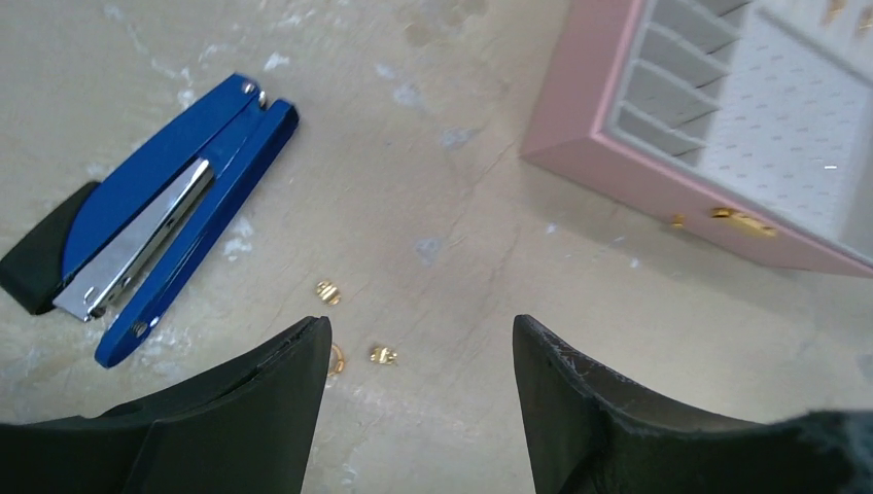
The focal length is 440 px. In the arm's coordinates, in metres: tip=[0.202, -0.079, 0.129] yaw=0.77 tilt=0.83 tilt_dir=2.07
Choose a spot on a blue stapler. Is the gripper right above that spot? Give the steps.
Blue stapler: at (71, 267)
Going straight down, the gripper lands at: (372, 285)
Error right in the picture ≈ -0.138 m
Error up in the picture ≈ 0.016 m
Picture right, in the arm's axes = (cos(yaw), sin(yaw)) = (cos(0.77), sin(0.77)) = (0.718, 0.696)
Picture up, in the arm's axes = (-sin(yaw), cos(yaw)) = (-0.696, 0.718)
Move = error right × picture right + error up × picture up = -0.138 × (0.718, 0.696) + 0.016 × (-0.696, 0.718) = (-0.110, -0.085) m
New position = tip + move = (0.202, -0.079) + (-0.110, -0.085) = (0.092, -0.164) m
Length of the move = √((-0.110)² + (-0.085)²) = 0.139 m
Lined up (within 0.02 m)? 0.139 ≥ 0.02, so no
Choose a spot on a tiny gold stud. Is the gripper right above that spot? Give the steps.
Tiny gold stud: at (325, 290)
Going straight down, the gripper lands at: (372, 285)
Error right in the picture ≈ -0.027 m
Error up in the picture ≈ -0.002 m
Picture right, in the arm's axes = (cos(yaw), sin(yaw)) = (cos(0.77), sin(0.77)) = (0.718, 0.696)
Picture up, in the arm's axes = (-sin(yaw), cos(yaw)) = (-0.696, 0.718)
Move = error right × picture right + error up × picture up = -0.027 × (0.718, 0.696) + (-0.002) × (-0.696, 0.718) = (-0.018, -0.020) m
New position = tip + move = (0.202, -0.079) + (-0.018, -0.020) = (0.184, -0.099) m
Length of the move = √((-0.018)² + (-0.020)²) = 0.027 m
Lined up (within 0.02 m)? 0.027 ≥ 0.02, so no
